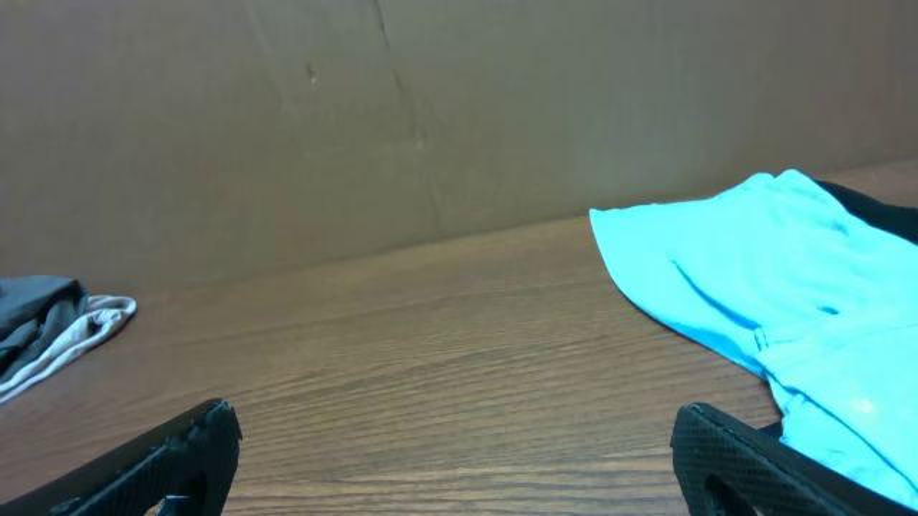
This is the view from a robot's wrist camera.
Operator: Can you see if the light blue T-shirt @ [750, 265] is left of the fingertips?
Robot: Nope.
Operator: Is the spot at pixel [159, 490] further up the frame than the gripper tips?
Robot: Nope.
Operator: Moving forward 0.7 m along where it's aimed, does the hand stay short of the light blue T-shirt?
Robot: Nope.
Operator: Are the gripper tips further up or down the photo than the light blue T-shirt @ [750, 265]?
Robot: Down.
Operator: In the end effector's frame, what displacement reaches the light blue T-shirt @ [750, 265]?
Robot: Right by 0.261 m, then down by 0.107 m, then forward by 0.301 m.
